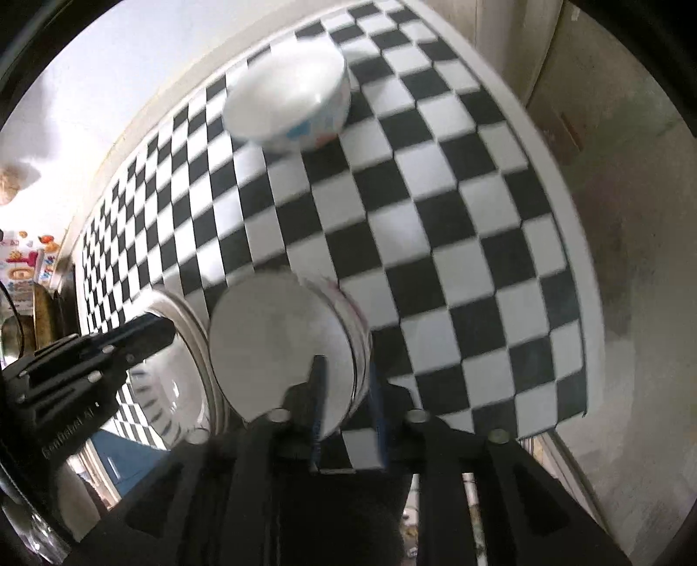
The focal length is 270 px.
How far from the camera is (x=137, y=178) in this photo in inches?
12.60

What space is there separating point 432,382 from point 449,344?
34mm

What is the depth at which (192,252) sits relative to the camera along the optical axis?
0.271 meters

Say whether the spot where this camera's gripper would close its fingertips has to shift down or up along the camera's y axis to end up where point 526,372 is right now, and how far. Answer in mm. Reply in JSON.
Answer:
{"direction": "down", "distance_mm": 24}

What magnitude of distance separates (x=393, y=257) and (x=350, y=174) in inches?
3.13

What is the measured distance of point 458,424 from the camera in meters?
0.188

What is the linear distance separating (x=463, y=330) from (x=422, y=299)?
4.0 cm

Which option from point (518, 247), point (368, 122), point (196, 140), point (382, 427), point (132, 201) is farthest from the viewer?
point (132, 201)

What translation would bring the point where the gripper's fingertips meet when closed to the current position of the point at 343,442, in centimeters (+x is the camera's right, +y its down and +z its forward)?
(-0.3, 9.8, 9.1)

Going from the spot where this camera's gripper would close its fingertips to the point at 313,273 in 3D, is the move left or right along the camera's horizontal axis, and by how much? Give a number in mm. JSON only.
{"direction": "left", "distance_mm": 28}

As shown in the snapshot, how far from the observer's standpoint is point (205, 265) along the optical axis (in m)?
0.264

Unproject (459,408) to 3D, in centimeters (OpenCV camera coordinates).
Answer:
(9.1, 9.1, 18.8)

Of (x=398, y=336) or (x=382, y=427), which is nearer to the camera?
(x=382, y=427)

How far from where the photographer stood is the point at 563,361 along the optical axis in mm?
158

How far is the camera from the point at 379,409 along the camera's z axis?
0.090m

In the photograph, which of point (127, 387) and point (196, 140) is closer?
point (196, 140)

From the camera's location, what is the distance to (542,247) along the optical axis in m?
0.162

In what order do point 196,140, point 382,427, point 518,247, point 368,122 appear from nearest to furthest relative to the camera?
1. point 382,427
2. point 518,247
3. point 368,122
4. point 196,140

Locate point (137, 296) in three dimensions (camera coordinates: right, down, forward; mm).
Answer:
(-318, 2, 319)

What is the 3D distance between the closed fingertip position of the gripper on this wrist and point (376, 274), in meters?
0.096

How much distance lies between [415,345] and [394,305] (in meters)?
0.035

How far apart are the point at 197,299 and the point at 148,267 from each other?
0.406 ft

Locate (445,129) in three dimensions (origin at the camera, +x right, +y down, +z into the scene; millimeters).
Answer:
(83, -137, 180)

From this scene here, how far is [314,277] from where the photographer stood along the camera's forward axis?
0.222m

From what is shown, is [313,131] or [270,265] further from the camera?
[270,265]

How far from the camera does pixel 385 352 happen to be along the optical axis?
0.675 feet

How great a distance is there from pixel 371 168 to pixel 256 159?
123 mm
